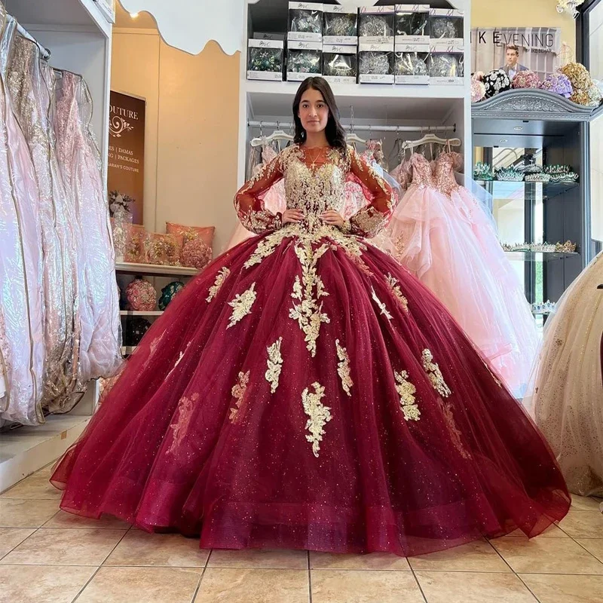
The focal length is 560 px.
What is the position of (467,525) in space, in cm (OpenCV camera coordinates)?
(39, 53, 133)

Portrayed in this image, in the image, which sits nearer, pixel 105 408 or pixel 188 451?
pixel 188 451

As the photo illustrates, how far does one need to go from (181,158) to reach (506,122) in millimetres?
2194

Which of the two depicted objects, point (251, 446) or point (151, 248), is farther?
point (151, 248)

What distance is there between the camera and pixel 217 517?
127 centimetres

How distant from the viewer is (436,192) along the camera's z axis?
3.19 metres

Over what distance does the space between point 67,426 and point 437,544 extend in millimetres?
1717

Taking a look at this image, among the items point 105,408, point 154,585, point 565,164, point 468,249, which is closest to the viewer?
point 154,585

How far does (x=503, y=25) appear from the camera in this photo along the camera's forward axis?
4160 mm

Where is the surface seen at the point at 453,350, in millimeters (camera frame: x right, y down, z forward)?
(463, 151, 1709)

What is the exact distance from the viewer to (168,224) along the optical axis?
386cm

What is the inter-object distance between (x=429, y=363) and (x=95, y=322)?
1.48 m

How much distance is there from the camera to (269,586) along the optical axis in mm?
1182

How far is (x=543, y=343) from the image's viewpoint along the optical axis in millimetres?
2191

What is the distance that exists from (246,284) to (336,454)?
627 mm

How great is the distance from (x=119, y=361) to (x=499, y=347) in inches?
70.5

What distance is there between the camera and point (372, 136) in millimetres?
3775

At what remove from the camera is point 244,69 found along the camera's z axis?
3.25 meters

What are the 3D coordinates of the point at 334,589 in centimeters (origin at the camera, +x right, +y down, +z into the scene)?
(7, 60, 118)

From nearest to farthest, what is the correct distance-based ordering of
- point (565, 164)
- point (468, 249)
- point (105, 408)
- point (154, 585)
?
point (154, 585) → point (105, 408) → point (468, 249) → point (565, 164)

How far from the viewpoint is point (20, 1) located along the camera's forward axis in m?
2.38

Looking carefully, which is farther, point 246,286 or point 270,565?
point 246,286

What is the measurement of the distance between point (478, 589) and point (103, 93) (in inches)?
99.7
